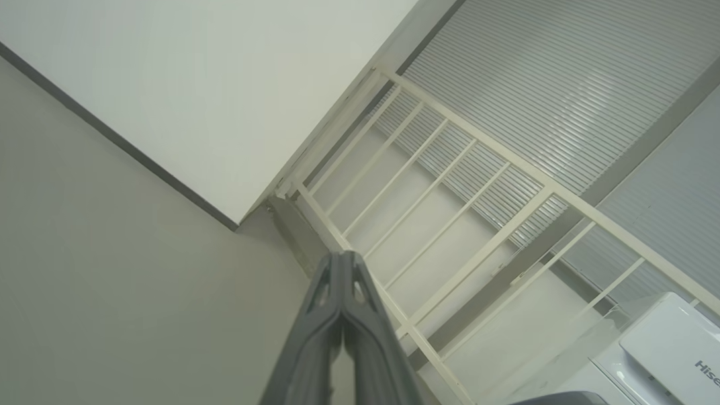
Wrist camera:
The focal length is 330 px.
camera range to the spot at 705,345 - 0.342 m.
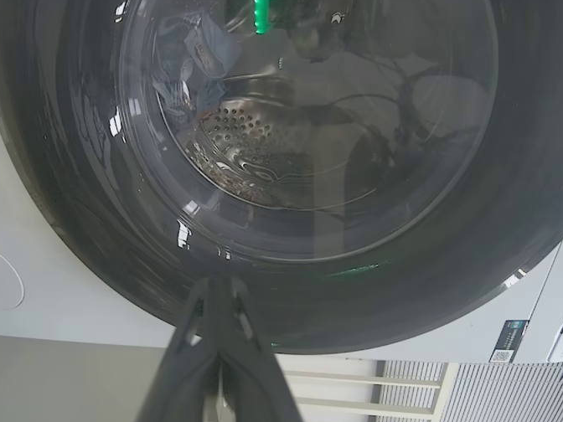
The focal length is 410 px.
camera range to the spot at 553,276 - 0.402 m.
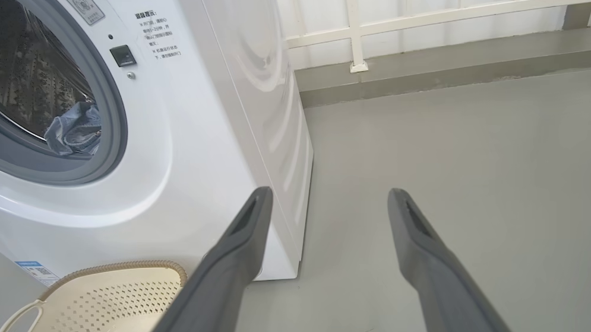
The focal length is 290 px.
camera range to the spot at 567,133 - 0.629 m.
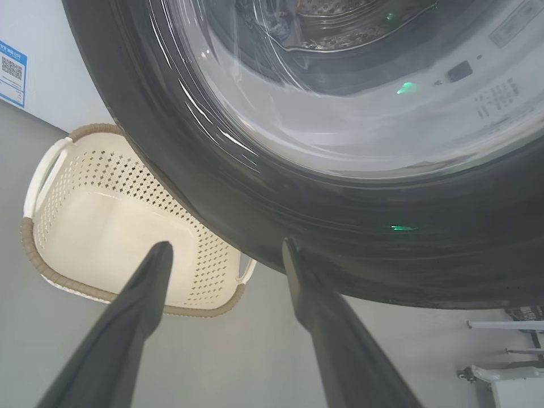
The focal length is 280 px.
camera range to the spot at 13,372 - 0.274 m.
